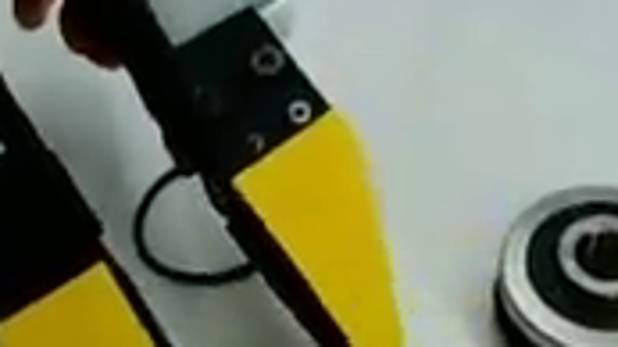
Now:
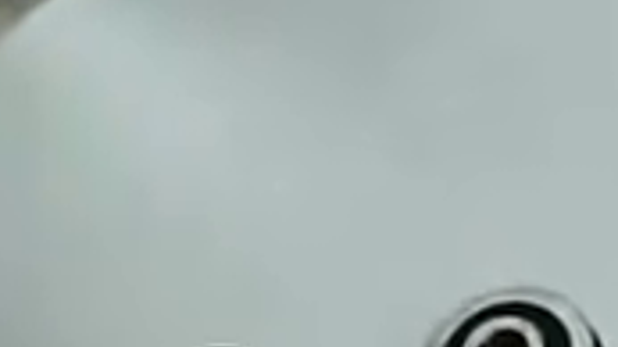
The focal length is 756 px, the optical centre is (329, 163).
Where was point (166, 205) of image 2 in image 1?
hidden
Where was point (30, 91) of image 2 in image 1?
out of view
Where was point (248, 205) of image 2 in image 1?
[343, 27]
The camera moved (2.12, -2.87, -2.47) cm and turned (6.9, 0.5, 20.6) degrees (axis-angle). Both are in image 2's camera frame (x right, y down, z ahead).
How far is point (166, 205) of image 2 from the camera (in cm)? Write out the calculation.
Match in image 1: hidden, so can't triangulate
Depth ≈ 29.0 cm
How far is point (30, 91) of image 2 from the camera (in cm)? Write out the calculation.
Match in image 1: out of view, so can't triangulate
Depth ≈ 43.0 cm
